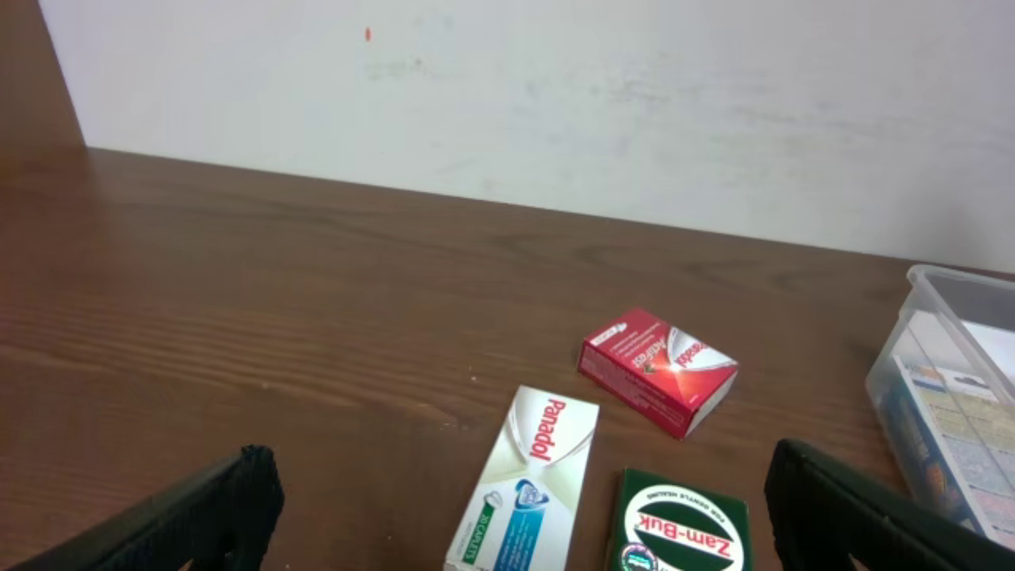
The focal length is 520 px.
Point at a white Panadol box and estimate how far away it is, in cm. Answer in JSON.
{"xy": [513, 538], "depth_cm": 23.1}
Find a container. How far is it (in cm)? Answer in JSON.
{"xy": [942, 373], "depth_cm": 30.2}
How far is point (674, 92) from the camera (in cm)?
53.1
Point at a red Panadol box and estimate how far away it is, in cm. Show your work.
Position in the image: (651, 364)
Edges: (603, 329), (714, 405)
Span in the image = √((714 - 603)² + (405 - 329)²) = 135 px
Real span ≈ 8.8 cm
Depth = focal length · real span / span in the image = 520 · 8.8 / 135 = 33.9 cm
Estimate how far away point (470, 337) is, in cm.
39.4
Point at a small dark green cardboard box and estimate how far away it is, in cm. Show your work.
Position in the image: (682, 530)
Edges: (614, 520), (747, 520)
Span in the image = 747 - 614 = 133 px
Real span ≈ 6.7 cm
Depth = focal length · real span / span in the image = 520 · 6.7 / 133 = 26.2 cm
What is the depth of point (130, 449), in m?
0.279
